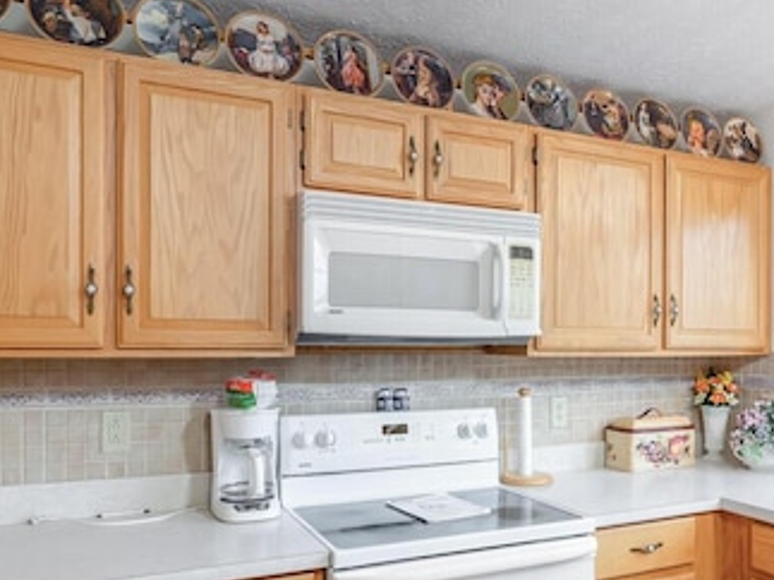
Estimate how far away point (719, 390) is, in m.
2.979
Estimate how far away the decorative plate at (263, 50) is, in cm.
202.1
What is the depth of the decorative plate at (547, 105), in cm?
249.2
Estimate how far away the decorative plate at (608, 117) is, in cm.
260.9
